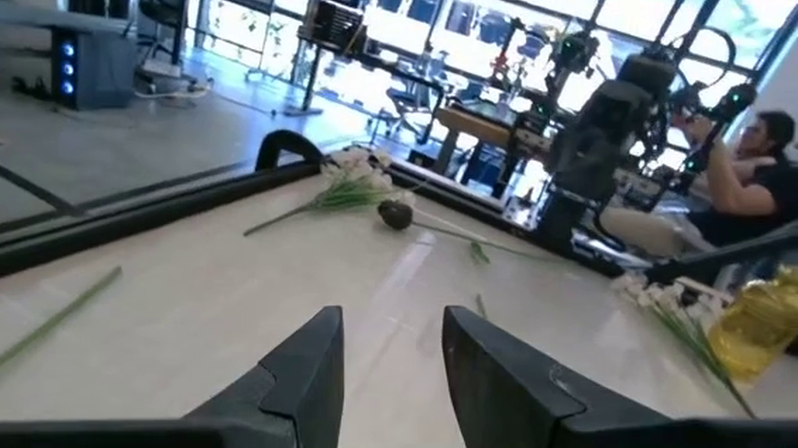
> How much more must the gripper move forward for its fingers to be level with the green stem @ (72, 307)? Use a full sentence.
Measured along the approach axis, the fingertips are short of the green stem @ (72, 307) by 201 mm.
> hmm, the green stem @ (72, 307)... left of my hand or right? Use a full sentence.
The green stem @ (72, 307) lies to the gripper's left.
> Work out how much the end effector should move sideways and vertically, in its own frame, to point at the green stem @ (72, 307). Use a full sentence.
To line the gripper up with the green stem @ (72, 307) in its own frame, it should move 216 mm to the left and 99 mm down.
